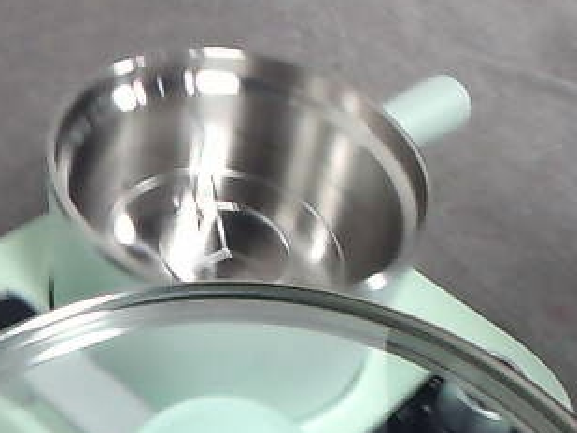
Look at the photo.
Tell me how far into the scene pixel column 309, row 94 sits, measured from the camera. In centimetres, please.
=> 39.0 centimetres
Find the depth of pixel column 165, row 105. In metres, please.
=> 0.376 metres
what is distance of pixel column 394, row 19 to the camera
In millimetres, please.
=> 733 millimetres
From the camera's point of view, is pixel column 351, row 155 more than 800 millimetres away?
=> no
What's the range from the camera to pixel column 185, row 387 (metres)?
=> 0.287 metres
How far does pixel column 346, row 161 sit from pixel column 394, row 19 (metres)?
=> 0.374 metres
